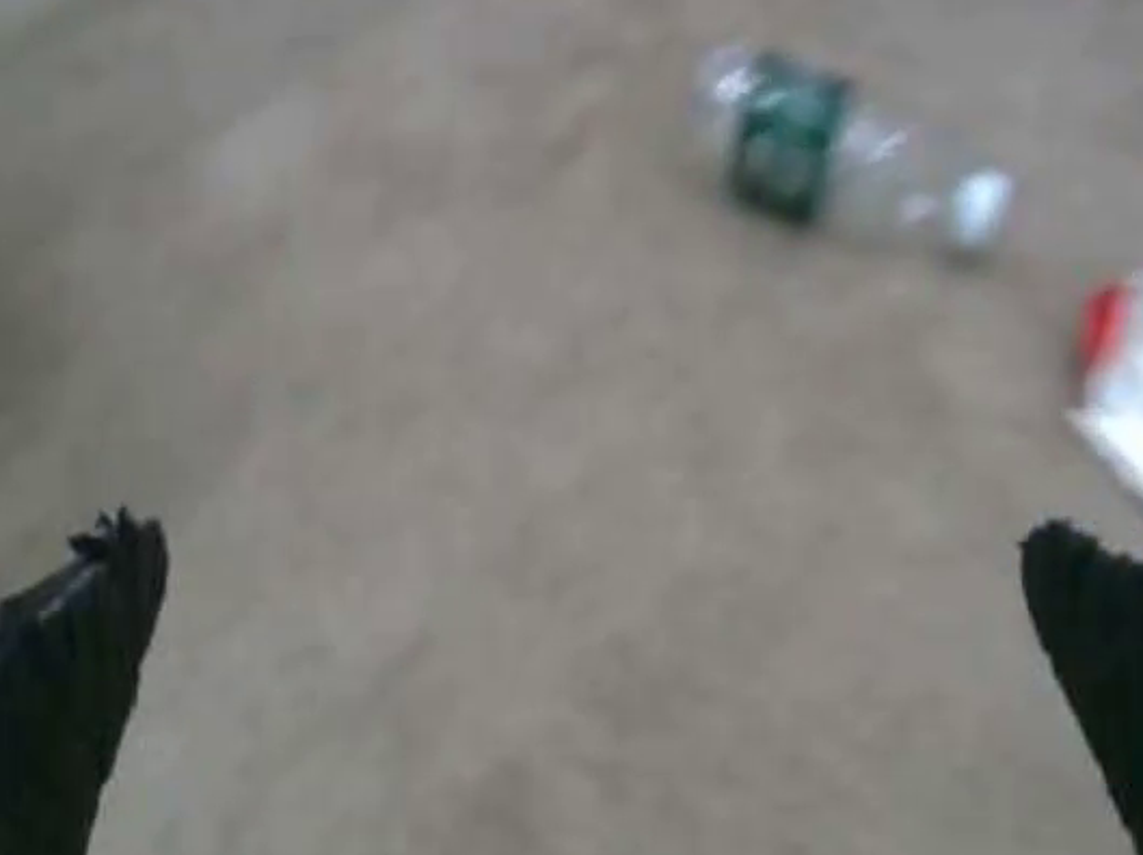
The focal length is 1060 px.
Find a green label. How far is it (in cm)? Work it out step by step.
Pixel: (794, 109)
Edge pixels: (736, 127), (833, 150)
Apparent size = √((833 − 736)² + (150 − 127)²) = 100 px
Physical size ≈ 5.5 cm
Distance from the camera = focal length × physical size ÷ apparent size = 1060 × 5.5 ÷ 100 = 58.3 cm
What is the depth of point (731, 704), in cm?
42.6
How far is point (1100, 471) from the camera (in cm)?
49.5
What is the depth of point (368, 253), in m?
0.585
